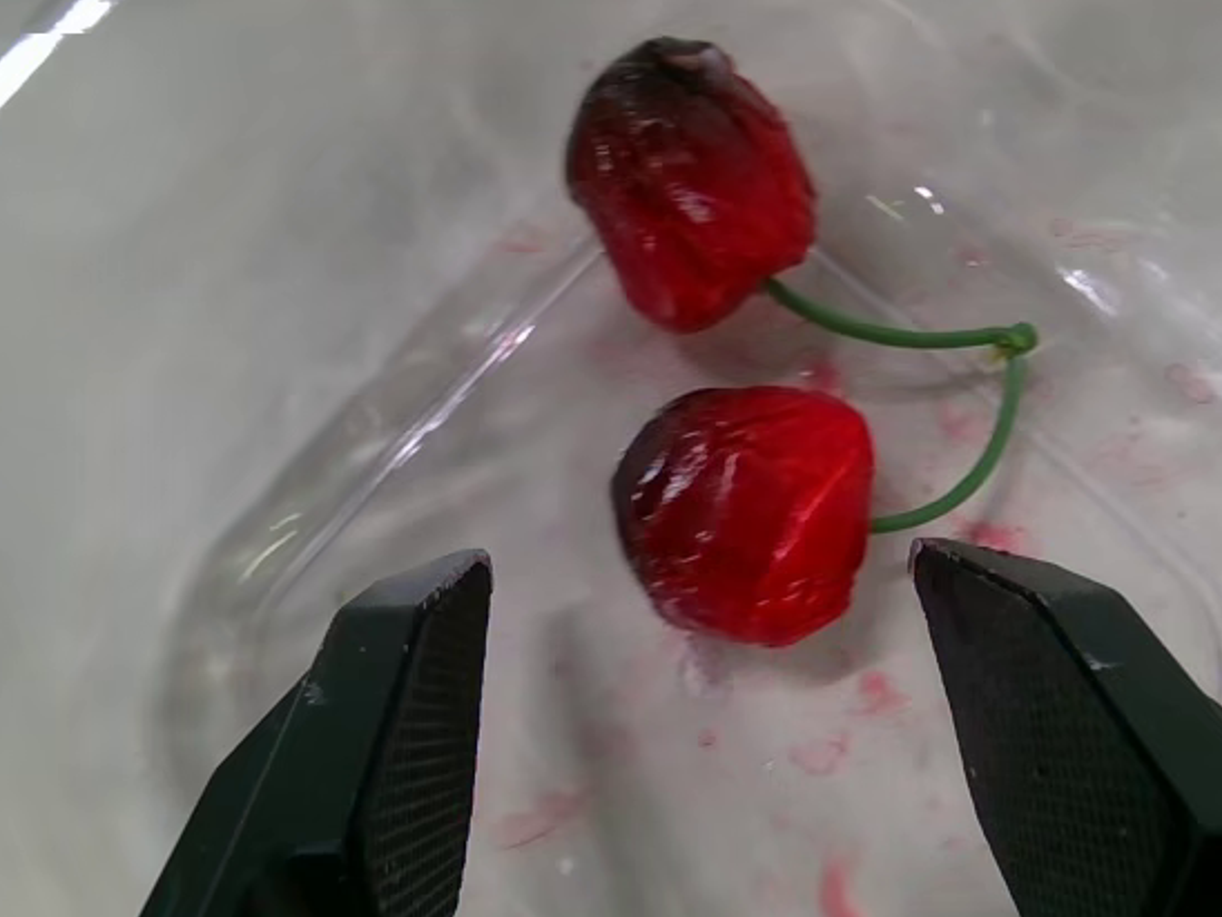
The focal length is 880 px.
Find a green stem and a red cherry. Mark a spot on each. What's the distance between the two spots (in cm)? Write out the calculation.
Green stem: at (1015, 373), depth ≈ 11.3 cm
Red cherry: at (743, 485), depth ≈ 9.4 cm
Offset in the image plane ≈ 4.1 cm
Depth offset = 11.3 - 9.4 = 1.9 cm
Straight-line distance = √(offset in the image plane² + depth offset²) = √(4.1² + 1.9²) = 4.5 cm
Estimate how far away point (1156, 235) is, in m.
0.11
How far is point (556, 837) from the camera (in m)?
0.12
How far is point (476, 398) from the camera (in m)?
0.12
